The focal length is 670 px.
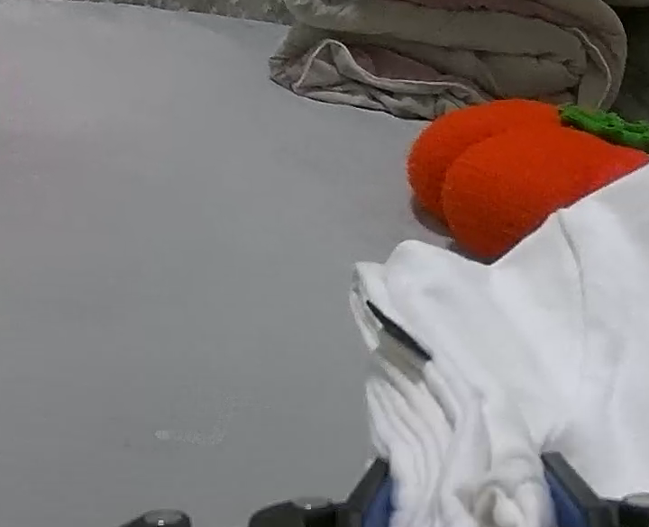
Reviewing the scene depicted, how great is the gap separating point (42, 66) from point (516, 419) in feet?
2.977

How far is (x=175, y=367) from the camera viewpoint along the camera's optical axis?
38.9 cm

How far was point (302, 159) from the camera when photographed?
2.333 ft

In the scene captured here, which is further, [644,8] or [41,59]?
[644,8]

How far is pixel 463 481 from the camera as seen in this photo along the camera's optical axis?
12.8 centimetres

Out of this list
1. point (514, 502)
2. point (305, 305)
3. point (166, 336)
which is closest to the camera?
point (514, 502)

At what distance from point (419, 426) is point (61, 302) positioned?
13.38 inches

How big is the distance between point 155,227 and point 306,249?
12.4 centimetres

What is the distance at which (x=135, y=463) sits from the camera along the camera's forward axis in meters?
0.320

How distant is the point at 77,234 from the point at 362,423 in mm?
274

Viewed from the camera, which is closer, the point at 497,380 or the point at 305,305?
the point at 497,380

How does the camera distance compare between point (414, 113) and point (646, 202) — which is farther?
point (414, 113)

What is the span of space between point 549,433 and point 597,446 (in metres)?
0.012

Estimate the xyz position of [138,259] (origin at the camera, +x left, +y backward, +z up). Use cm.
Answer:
(13.8, -48.4, 0.4)

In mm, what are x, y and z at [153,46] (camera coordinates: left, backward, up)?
(292, -1042, 353)

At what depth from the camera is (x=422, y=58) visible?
0.926 metres

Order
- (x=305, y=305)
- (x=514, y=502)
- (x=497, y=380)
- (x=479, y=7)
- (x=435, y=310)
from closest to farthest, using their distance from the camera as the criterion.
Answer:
1. (x=514, y=502)
2. (x=497, y=380)
3. (x=435, y=310)
4. (x=305, y=305)
5. (x=479, y=7)

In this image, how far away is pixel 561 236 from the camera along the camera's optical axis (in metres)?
0.197

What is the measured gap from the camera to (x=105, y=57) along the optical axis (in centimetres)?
94.8

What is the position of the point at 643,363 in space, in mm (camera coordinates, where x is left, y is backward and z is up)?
(-80, -155, -25)

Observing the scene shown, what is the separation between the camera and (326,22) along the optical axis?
89.7 cm

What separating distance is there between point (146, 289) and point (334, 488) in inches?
8.03

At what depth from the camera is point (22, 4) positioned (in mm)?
1229
